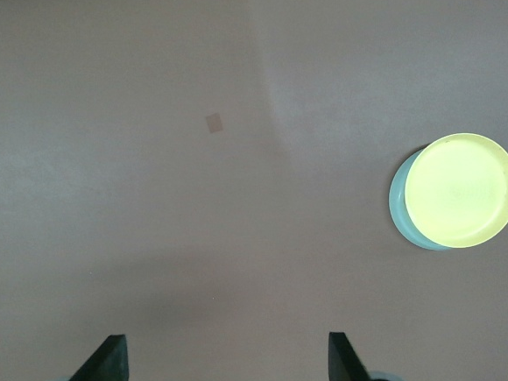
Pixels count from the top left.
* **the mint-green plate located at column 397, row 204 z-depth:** 0.566 metres
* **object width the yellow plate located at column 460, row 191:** 0.176 metres
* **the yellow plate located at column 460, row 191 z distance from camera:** 0.556 metres
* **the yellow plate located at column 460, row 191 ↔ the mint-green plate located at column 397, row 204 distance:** 0.104 metres
